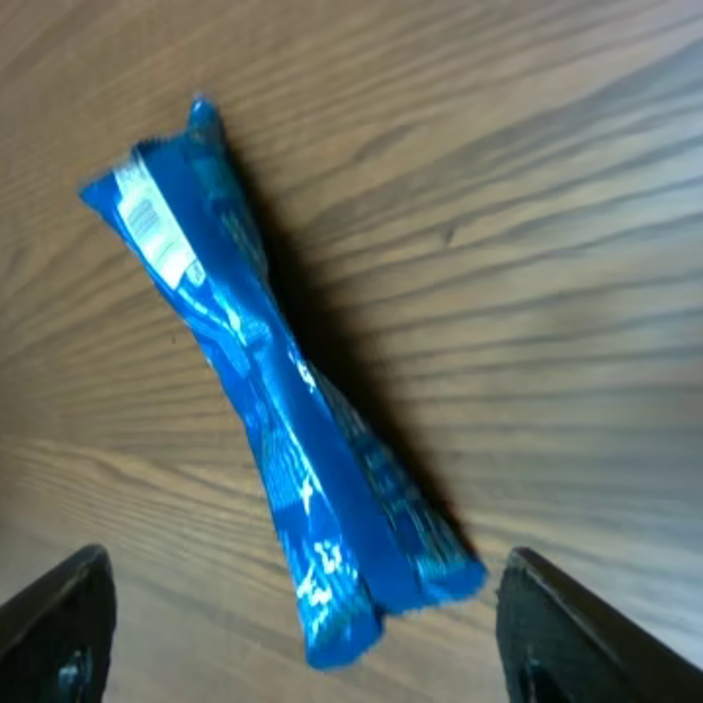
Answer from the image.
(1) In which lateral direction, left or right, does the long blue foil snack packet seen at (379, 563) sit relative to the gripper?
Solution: Confirmed: right.
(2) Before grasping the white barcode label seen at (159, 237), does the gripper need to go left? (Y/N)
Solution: Y
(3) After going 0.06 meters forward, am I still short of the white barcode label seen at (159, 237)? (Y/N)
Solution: Y
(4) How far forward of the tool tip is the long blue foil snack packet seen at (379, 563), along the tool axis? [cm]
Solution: 7.3 centimeters forward.
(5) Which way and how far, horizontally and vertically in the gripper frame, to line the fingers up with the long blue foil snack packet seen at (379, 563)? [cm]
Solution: Move 2.3 centimeters right and 6.5 centimeters down.
